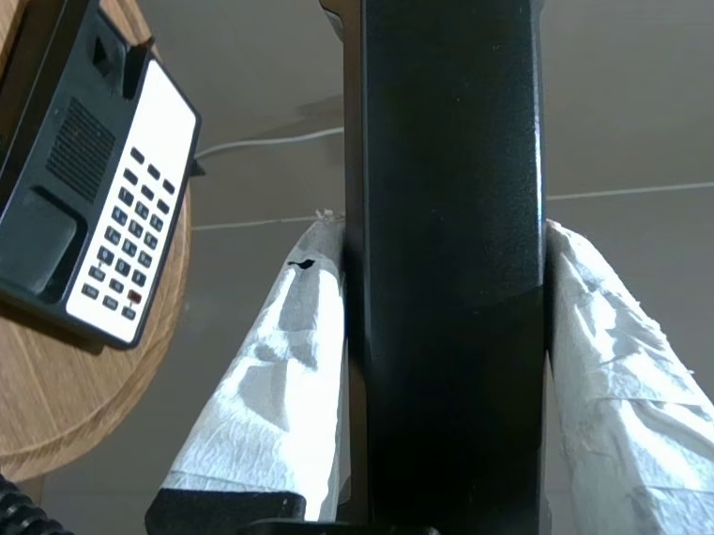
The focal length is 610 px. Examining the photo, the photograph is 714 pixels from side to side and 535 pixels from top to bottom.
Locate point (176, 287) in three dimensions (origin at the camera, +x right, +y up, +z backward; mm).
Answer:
(-162, -18, -563)

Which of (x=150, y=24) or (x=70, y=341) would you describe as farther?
(x=150, y=24)

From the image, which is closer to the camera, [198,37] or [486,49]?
[486,49]

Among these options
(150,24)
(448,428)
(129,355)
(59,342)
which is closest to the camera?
(448,428)

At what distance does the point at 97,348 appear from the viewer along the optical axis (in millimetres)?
461

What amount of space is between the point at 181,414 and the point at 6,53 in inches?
33.94

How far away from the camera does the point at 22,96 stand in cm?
37.0

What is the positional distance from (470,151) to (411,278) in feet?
0.088

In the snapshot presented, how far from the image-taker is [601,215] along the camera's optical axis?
1042 mm

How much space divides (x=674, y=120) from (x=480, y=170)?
894 millimetres

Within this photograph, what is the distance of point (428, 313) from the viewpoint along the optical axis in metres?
0.116

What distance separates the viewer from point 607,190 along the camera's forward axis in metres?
1.053

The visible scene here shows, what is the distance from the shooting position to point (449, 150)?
0.116 metres

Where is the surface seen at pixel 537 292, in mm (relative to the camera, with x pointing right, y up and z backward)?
(35, -5, -115)

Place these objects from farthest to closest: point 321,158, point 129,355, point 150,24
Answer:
1. point 321,158
2. point 150,24
3. point 129,355

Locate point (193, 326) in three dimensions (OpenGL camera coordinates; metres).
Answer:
(-0.317, -0.116, -1.214)

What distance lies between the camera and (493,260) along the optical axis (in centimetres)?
11.6

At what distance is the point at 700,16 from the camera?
0.684m

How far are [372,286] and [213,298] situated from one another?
45.24 inches

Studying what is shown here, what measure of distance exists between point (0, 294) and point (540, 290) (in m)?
0.332

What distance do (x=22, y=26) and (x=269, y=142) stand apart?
54.0 centimetres

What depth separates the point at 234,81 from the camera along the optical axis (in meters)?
0.813
